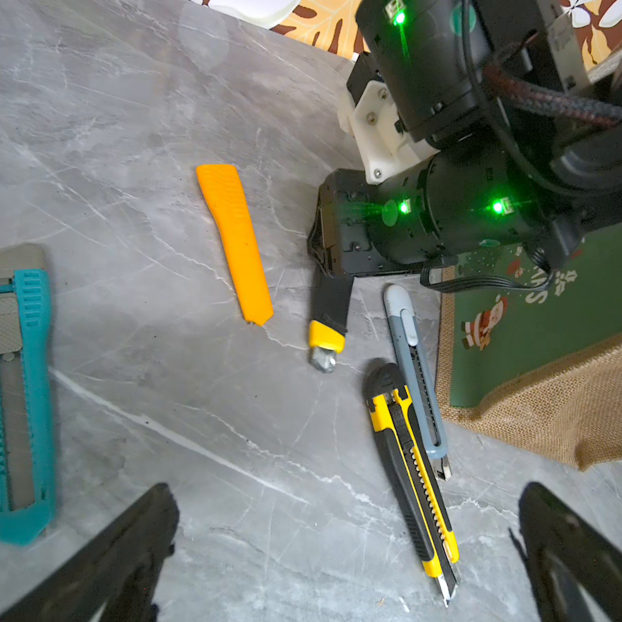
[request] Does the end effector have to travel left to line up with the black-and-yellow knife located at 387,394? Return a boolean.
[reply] False
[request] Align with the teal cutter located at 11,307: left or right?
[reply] Left
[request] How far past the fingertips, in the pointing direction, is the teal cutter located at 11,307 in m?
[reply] ~0.117 m
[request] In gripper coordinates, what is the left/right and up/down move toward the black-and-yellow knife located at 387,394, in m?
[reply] 0.034 m to the right, 0.098 m down
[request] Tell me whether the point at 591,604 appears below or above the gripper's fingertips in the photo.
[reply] Below
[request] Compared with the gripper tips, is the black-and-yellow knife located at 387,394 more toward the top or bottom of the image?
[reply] Top
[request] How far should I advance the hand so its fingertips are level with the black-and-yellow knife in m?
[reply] ~0.159 m
